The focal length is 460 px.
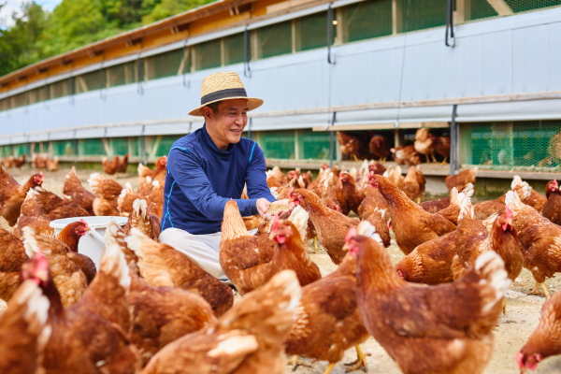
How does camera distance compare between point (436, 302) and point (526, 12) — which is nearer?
point (436, 302)

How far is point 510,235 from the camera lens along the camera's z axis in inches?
132

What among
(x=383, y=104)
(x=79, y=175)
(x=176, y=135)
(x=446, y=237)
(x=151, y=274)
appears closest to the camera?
(x=151, y=274)

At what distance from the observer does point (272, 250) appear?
135 inches

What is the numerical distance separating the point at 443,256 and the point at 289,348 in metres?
1.88

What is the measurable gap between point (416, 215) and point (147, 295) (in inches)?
117

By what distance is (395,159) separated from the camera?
9797 millimetres

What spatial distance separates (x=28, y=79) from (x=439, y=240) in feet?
90.3

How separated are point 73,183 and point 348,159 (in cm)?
638

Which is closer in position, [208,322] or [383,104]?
[208,322]

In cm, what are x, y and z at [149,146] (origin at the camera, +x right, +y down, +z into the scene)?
(-498, -154, 1728)

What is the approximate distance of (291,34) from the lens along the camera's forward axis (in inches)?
453

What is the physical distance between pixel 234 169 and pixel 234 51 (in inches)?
387

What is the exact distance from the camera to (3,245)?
3.67m

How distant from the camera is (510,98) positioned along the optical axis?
25.5 feet

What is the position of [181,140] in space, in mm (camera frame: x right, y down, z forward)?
(-835, -392, 3855)

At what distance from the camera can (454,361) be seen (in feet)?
7.16

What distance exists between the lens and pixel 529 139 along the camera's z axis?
7.89 metres

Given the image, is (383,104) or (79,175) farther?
(79,175)

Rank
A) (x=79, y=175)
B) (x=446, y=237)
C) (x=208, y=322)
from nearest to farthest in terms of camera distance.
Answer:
1. (x=208, y=322)
2. (x=446, y=237)
3. (x=79, y=175)

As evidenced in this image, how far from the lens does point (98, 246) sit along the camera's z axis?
14.0 ft

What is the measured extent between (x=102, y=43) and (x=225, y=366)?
61.5 feet

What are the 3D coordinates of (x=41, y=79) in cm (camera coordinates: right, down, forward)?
(-1256, -563, 2395)
